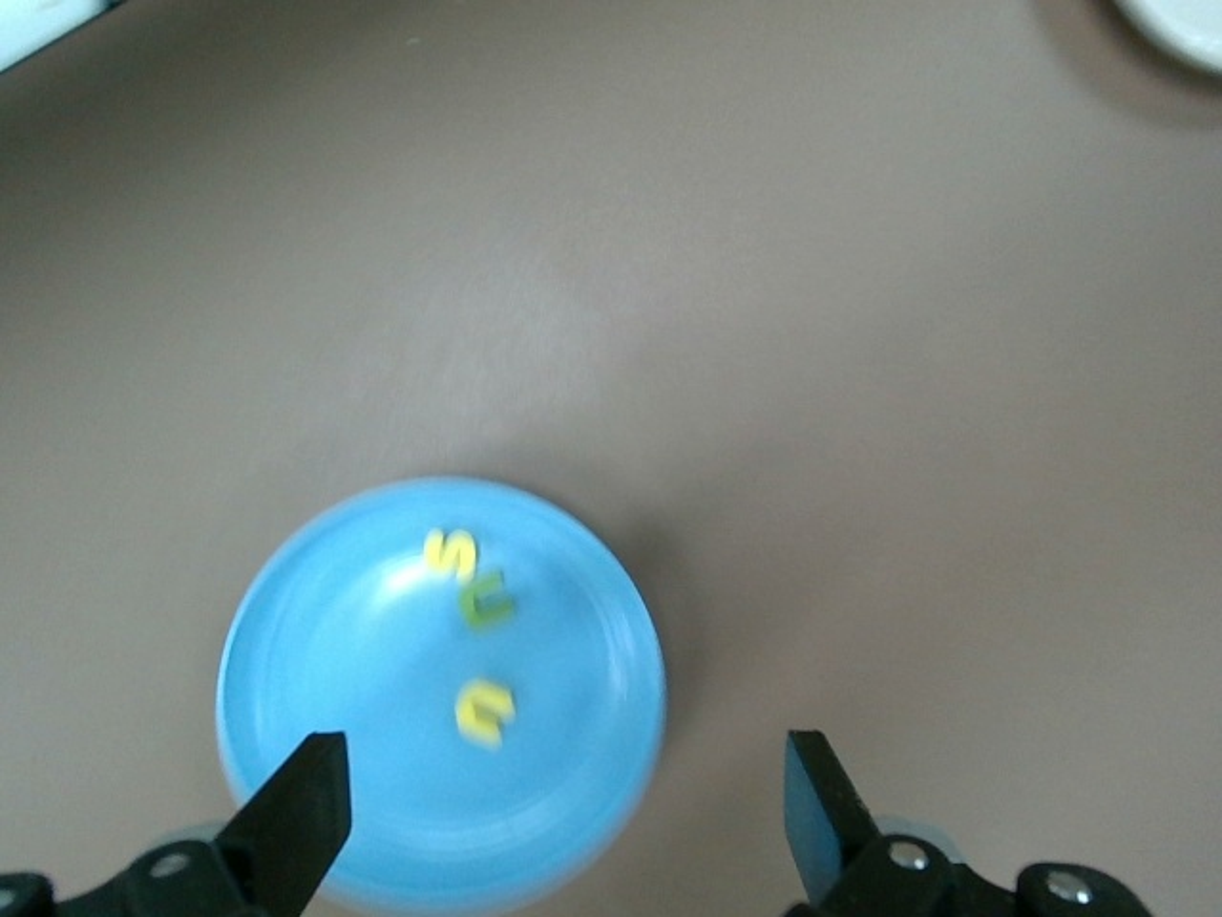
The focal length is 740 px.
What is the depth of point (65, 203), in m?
0.330
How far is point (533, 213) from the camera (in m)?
0.354
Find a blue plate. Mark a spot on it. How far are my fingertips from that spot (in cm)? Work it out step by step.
Where the fingertips would meet: at (570, 746), depth ≈ 16.4 cm
Blue plate: at (447, 621), depth ≈ 35.1 cm
Ahead = object depth − fingertip depth = 35.1 − 16.4 = 18.7 cm
Right of the fingertips ≈ -7.0 cm
Down from the fingertips ≈ 1.1 cm
Total distance = √(ahead² + right² + down²) = √(18.7² + (-7.0)² + 1.1²) = 20.0 cm
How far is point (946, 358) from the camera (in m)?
0.381
